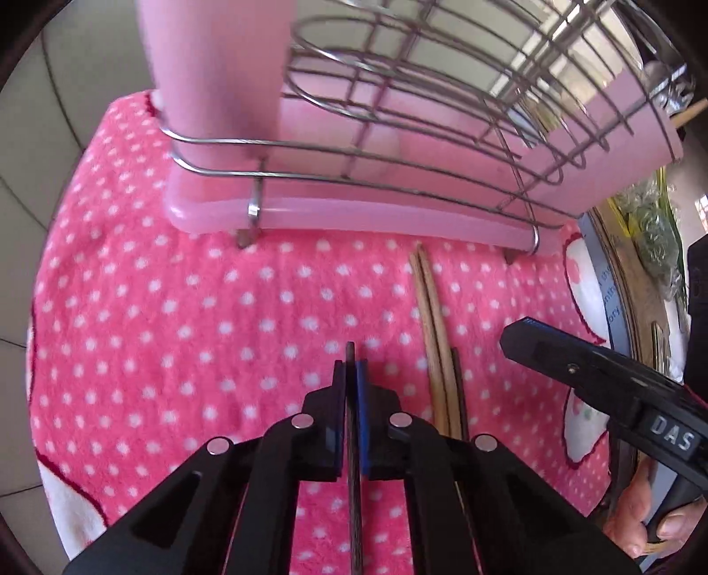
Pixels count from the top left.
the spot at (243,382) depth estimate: 4.5 inches.
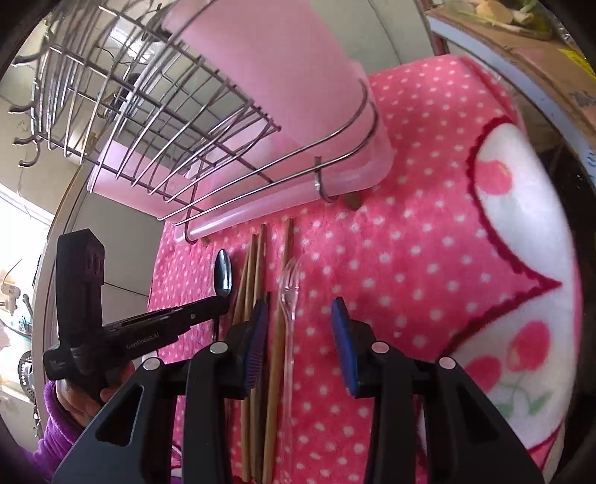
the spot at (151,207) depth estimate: 8.5 inches.
